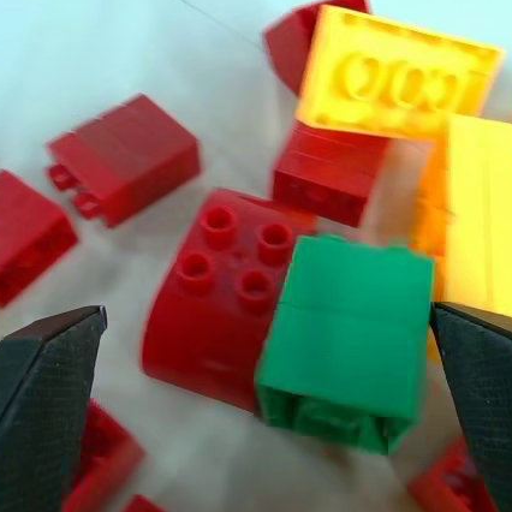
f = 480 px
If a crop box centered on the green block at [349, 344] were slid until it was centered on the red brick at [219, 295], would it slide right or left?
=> left
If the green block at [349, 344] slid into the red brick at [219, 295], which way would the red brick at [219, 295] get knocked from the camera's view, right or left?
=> left
